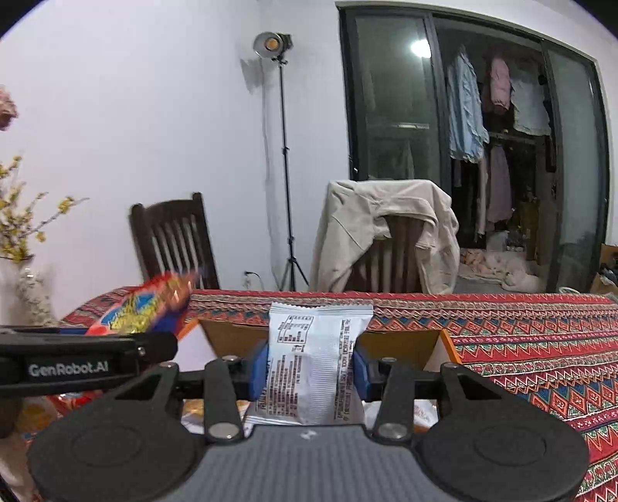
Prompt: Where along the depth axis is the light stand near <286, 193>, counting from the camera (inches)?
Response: 68.0 in from the camera.

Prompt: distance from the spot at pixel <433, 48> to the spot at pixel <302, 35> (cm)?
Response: 90.3 cm

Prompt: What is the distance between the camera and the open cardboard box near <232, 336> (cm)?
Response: That's 37.5 cm.

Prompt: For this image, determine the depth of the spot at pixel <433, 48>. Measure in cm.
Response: It's about 136.9 cm away.

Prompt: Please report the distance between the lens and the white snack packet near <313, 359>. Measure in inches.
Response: Approximately 5.1 in.

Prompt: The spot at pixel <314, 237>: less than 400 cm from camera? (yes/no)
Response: Yes

